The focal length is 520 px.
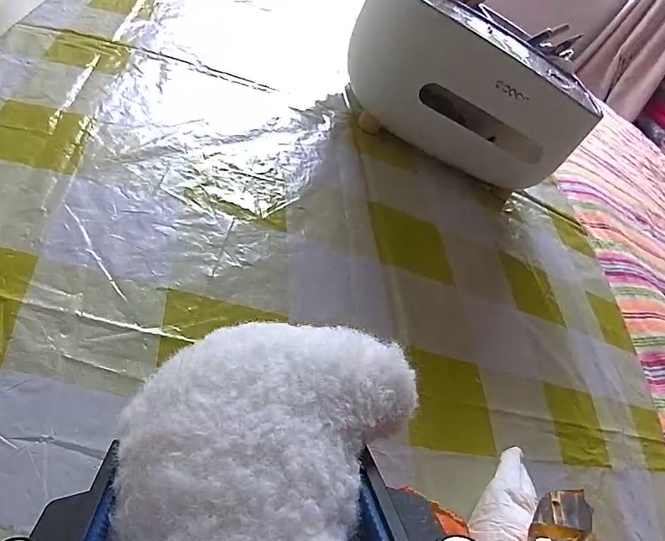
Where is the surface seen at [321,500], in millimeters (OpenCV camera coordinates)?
(-1, 41, 87)

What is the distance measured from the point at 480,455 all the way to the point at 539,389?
0.266 ft

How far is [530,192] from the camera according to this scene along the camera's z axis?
495 mm

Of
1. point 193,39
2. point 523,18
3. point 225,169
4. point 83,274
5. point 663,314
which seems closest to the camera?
point 83,274

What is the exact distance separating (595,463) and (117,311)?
28.5cm

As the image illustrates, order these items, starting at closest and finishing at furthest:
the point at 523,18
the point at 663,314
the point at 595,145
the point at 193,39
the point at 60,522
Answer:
the point at 60,522 → the point at 193,39 → the point at 663,314 → the point at 595,145 → the point at 523,18

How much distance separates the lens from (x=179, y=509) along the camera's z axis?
0.079 meters

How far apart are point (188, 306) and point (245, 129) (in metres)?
0.154

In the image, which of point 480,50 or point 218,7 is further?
point 218,7

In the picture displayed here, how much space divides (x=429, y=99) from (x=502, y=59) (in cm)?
6.4

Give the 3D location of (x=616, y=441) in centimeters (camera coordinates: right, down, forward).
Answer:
(20.2, 10.8, 30.4)

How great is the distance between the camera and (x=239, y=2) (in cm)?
49.3

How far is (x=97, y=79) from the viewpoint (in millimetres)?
292

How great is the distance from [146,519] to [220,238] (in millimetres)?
179

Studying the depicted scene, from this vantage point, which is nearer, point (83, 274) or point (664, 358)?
point (83, 274)

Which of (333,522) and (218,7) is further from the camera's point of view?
(218,7)

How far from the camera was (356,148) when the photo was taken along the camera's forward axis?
1.221ft

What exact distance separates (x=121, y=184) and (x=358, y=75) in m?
0.214

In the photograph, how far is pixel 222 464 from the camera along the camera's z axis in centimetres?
8.5

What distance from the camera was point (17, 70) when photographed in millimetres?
265

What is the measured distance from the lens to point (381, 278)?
0.286m

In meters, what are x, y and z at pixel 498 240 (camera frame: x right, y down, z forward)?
(0.130, -0.025, 0.388)

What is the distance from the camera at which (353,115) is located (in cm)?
41.0
